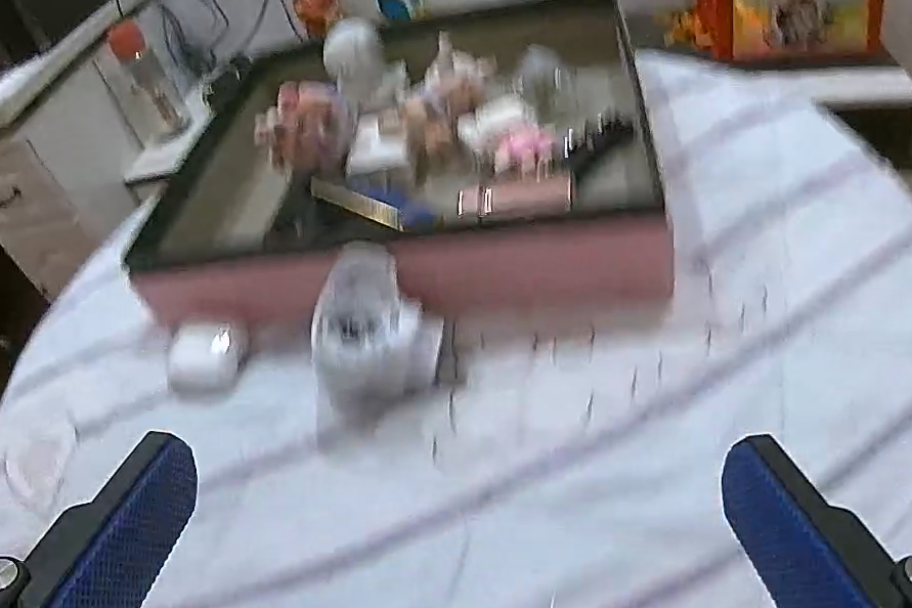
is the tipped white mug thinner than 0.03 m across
no
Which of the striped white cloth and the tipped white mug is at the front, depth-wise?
Going with the striped white cloth.
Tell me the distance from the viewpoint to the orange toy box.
Estimated at 0.864 m.
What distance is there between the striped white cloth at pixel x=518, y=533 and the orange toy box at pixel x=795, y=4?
About 0.988 m apart.
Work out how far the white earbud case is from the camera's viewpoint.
Close to 0.302 m.
